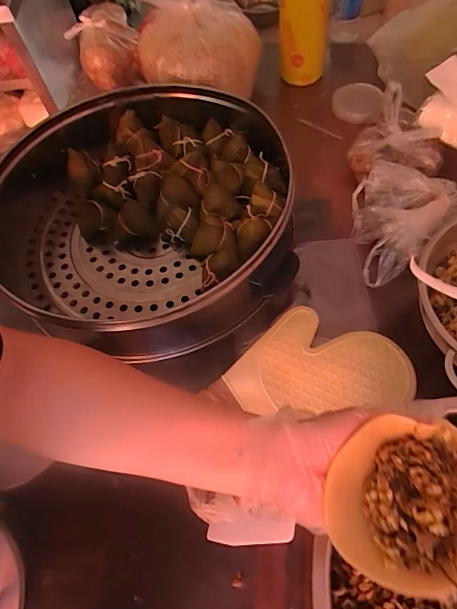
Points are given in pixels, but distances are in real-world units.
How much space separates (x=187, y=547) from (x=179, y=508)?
0.040 metres

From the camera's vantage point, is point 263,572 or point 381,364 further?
point 381,364

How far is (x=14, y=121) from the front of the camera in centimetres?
189.5

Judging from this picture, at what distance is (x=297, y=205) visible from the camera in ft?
2.286

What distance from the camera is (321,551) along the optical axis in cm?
38.2

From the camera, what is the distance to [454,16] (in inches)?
26.35

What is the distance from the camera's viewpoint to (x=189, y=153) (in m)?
0.677

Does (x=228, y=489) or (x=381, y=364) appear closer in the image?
(x=228, y=489)

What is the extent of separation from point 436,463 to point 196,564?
0.972 ft

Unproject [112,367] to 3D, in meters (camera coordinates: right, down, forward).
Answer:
(-0.095, 0.051, 0.338)

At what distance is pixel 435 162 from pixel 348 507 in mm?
549

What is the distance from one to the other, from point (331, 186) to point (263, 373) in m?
0.368

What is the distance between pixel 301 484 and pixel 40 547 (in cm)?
35.2

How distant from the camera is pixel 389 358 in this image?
516mm

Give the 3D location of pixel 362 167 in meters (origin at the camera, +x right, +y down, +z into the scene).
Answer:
(0.222, -0.228, 0.646)

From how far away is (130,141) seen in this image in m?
0.714

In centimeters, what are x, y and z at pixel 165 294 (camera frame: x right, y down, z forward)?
(-9.3, -1.6, 59.9)

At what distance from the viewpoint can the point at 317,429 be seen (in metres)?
0.307

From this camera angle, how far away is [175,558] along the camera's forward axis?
458 millimetres

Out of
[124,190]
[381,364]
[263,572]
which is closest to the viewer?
[263,572]

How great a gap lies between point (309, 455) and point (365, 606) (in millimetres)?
172

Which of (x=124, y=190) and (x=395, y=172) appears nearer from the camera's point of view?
(x=395, y=172)

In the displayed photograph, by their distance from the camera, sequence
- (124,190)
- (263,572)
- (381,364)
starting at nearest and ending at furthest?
(263,572), (381,364), (124,190)
